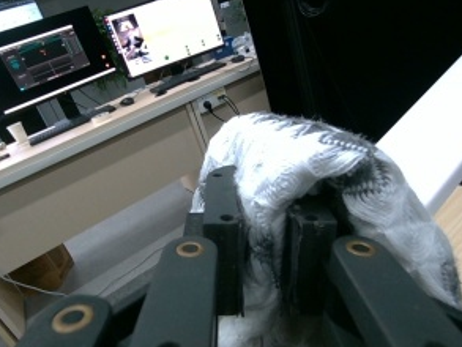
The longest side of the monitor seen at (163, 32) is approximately 59.2 cm.
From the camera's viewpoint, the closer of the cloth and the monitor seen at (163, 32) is the cloth.
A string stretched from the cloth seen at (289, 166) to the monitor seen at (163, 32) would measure 201.6 cm.
